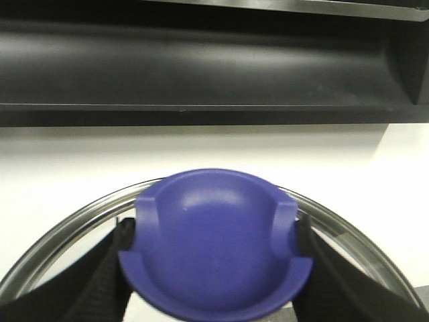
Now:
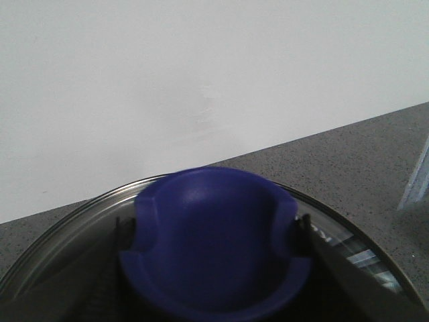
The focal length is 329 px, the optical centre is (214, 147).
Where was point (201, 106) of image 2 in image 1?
hidden
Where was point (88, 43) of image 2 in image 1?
hidden
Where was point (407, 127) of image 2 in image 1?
out of view
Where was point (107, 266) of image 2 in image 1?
on the gripper
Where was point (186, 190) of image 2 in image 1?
moved
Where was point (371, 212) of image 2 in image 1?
out of view
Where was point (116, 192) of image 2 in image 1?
moved
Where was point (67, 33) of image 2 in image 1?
hidden
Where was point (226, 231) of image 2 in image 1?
moved
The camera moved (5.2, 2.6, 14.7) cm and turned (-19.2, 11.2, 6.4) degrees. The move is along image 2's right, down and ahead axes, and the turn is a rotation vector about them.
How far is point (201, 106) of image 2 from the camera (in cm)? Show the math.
In image 1: hidden, so can't triangulate
Estimated depth ≈ 39.1 cm
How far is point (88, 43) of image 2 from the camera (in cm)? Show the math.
In image 1: hidden, so can't triangulate
Estimated depth ≈ 30.4 cm
